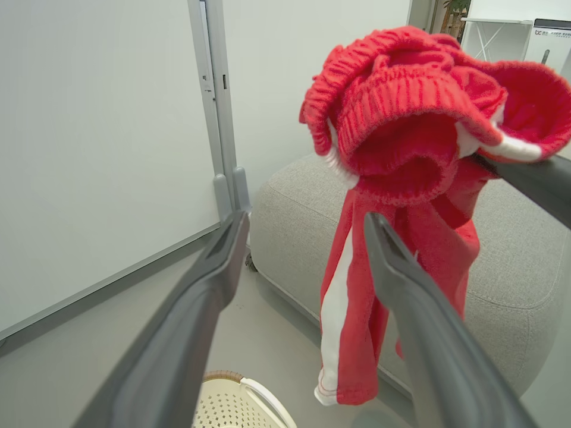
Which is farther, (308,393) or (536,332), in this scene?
(308,393)

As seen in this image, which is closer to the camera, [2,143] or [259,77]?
[2,143]

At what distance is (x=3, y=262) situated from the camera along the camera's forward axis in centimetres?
56.0

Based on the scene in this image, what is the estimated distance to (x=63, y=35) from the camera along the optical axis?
1.597ft

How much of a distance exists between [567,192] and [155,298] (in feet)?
2.722

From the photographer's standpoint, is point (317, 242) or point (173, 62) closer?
point (317, 242)

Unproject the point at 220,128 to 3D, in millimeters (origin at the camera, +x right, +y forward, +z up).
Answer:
(-175, 790, 233)

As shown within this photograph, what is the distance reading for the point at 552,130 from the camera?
0.125 metres

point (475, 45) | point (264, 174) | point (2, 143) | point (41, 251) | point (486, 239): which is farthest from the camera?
point (475, 45)

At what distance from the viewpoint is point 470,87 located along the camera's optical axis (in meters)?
0.111

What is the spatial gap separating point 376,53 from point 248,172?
0.825 meters

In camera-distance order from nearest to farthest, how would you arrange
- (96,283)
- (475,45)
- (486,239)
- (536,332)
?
1. (536,332)
2. (486,239)
3. (96,283)
4. (475,45)

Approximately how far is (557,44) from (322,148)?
10.806 ft

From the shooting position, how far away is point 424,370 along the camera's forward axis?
0.062m

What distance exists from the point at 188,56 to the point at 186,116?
134 mm

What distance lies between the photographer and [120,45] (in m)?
0.551

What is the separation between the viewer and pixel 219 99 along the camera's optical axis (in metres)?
0.751

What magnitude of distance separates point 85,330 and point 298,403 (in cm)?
52.0

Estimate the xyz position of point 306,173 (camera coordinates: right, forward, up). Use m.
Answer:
(0.043, 0.602, 0.084)

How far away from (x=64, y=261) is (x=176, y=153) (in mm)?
341

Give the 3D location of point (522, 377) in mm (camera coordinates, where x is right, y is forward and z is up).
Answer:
(305, 355, -212)

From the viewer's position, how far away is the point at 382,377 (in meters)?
0.538

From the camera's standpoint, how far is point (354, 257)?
18.5 cm
